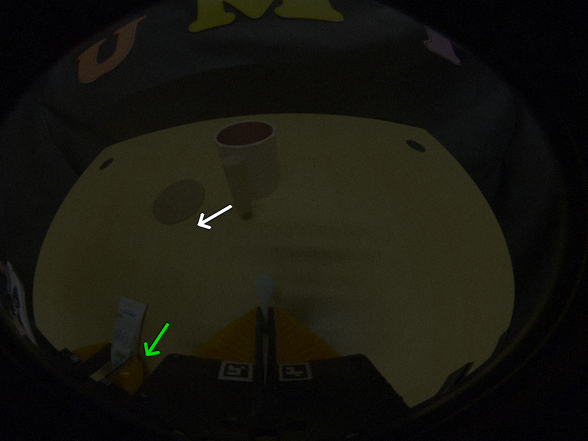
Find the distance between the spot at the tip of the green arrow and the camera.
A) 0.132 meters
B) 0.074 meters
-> A
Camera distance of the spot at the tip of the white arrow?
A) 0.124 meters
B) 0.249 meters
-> B
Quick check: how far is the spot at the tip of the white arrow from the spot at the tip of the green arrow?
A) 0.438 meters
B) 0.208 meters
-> B
